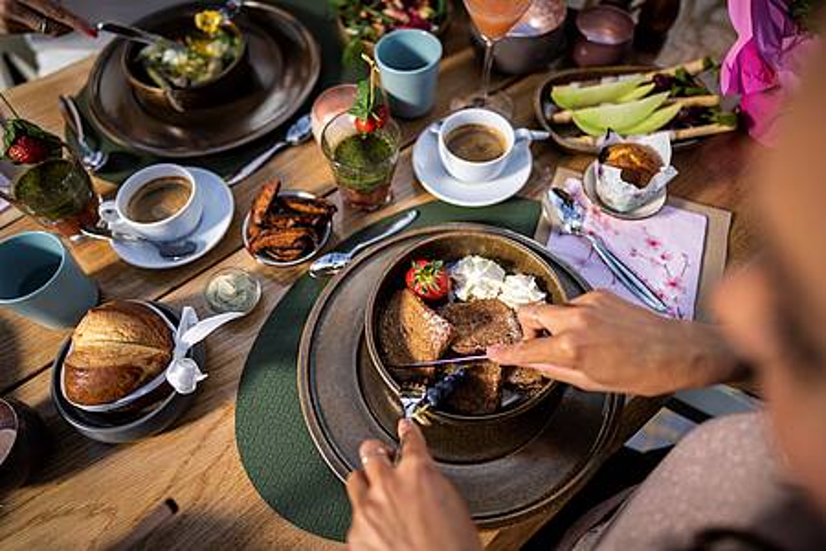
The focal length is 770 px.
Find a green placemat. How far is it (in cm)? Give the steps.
Location: (279, 401)
Endpoints: (254, 482), (441, 202)
Apparent size = √((441 − 254)² + (482 − 202)²) = 337 px
True size ≈ 28.0 cm
Depth = focal length × true size ÷ apparent size = 770 × 28.0 ÷ 337 = 64.0 cm
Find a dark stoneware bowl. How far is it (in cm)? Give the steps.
Location: (448, 421)
Endpoints: (454, 234), (468, 461)
Apparent size = √((468 − 454)² + (461 − 234)²) = 227 px
True size ≈ 18.6 cm
Depth = focal length × true size ÷ apparent size = 770 × 18.6 ÷ 227 = 63.1 cm
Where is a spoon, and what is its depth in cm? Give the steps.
Location: (601, 248)
Endpoints: (547, 191), (663, 313)
Apparent size = √((663 − 547)² + (313 − 191)²) = 168 px
True size ≈ 16.3 cm
Depth = focal length × true size ÷ apparent size = 770 × 16.3 ÷ 168 = 74.7 cm
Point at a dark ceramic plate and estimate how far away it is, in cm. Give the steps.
Location: (375, 412)
Endpoints: (305, 331), (588, 474)
Apparent size = √((588 − 305)² + (474 − 331)²) = 317 px
True size ≈ 25.8 cm
Depth = focal length × true size ÷ apparent size = 770 × 25.8 ÷ 317 = 62.7 cm
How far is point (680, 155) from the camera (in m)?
0.816
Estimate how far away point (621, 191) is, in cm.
74.3
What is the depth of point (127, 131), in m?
0.827
